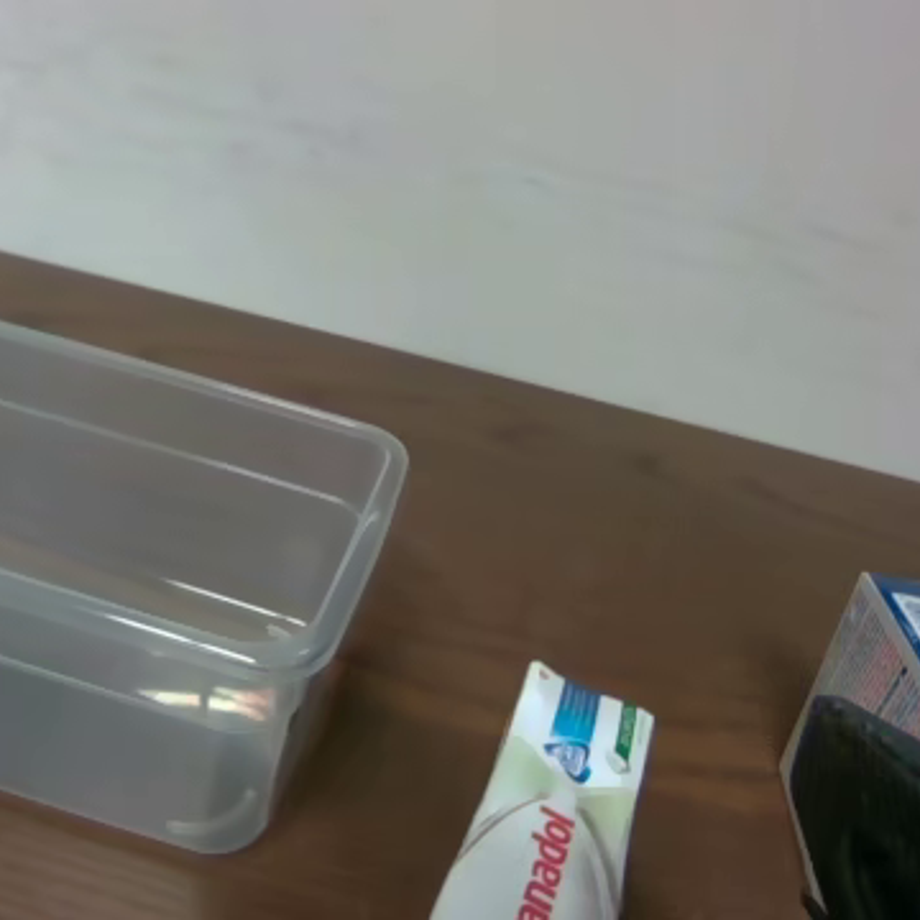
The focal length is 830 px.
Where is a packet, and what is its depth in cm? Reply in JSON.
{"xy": [535, 870], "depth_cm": 24.4}
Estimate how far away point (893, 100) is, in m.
0.497
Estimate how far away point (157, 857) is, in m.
0.259
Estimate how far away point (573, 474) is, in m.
0.519
